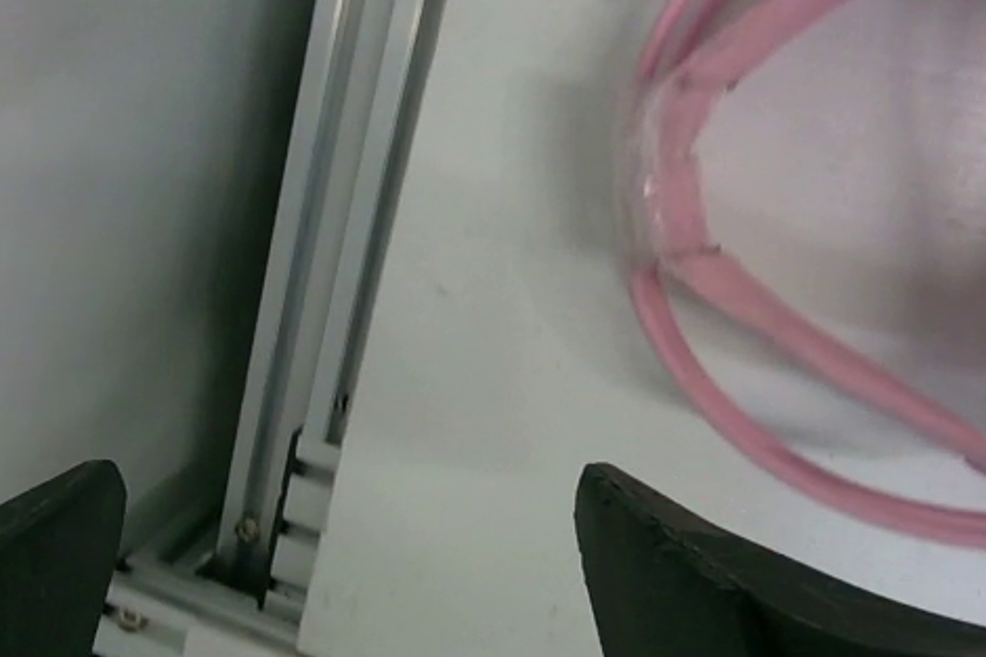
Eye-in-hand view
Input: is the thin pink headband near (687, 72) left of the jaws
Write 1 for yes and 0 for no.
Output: 0
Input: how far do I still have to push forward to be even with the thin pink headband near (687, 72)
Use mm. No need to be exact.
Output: 142
